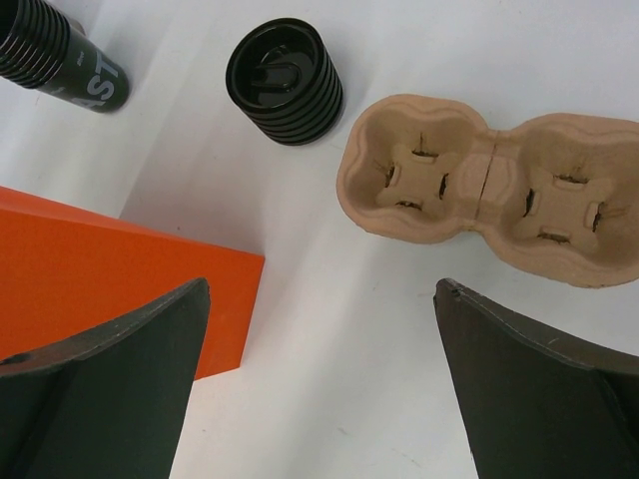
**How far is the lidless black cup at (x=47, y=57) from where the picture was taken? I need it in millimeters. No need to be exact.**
around 385 mm

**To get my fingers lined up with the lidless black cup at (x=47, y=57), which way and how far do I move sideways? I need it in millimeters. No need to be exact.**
275 mm to the left

